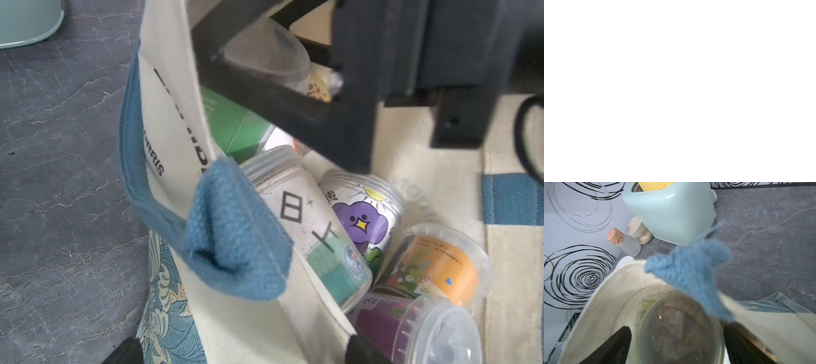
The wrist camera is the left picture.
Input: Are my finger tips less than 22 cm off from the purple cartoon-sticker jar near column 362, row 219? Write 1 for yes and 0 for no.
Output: 1
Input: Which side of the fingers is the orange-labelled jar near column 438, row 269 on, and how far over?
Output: right 0.142 m
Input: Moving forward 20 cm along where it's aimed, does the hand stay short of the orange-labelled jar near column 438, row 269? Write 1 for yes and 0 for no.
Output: 0
